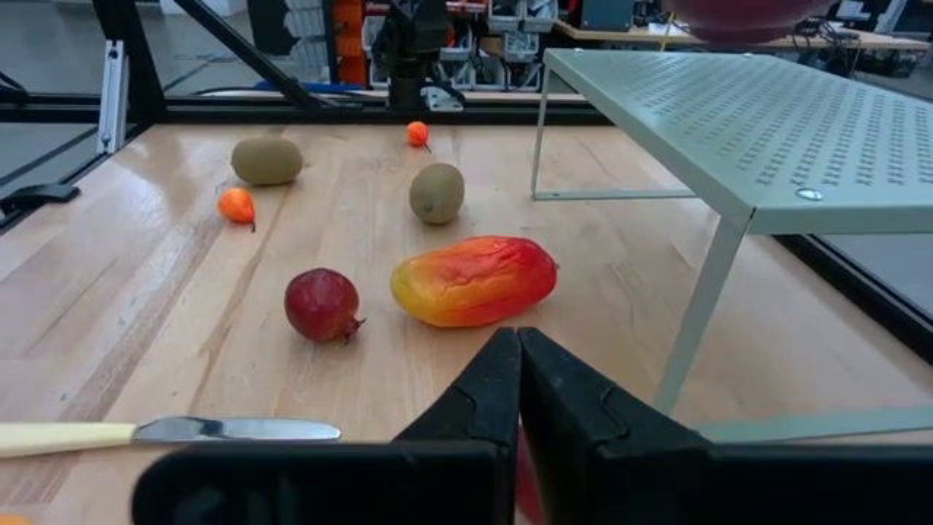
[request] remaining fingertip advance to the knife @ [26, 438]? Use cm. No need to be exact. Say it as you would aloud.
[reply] ten centimetres
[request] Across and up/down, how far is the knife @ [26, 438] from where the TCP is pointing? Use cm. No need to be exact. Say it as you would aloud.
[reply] twenty-four centimetres to the left / twelve centimetres down
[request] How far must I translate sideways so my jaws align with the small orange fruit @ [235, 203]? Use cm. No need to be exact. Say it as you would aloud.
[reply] twenty-three centimetres to the left
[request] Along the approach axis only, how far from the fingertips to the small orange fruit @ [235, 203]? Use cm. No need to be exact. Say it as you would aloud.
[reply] thirty-four centimetres
